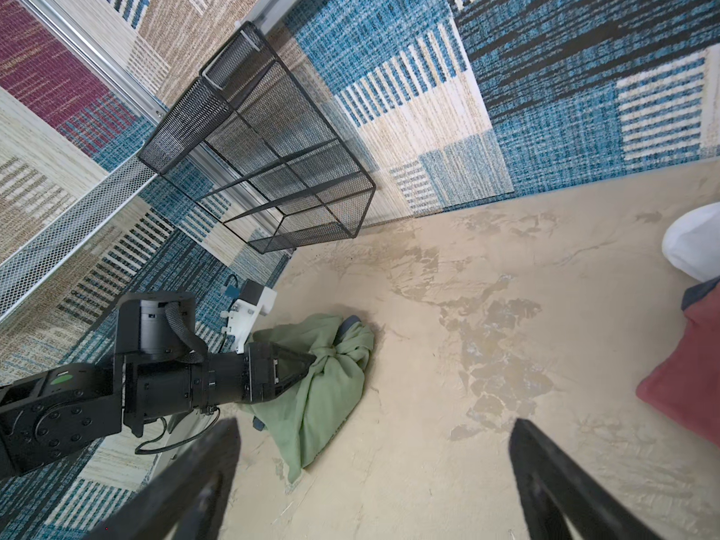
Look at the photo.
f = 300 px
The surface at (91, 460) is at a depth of 24 inches.
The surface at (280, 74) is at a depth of 19 inches.
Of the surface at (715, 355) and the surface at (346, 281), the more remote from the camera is the surface at (346, 281).
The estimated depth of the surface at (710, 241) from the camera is 10 inches.
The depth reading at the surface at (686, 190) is 12 inches.
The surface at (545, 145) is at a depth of 16 inches.
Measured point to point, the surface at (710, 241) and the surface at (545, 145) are 9 inches apart.
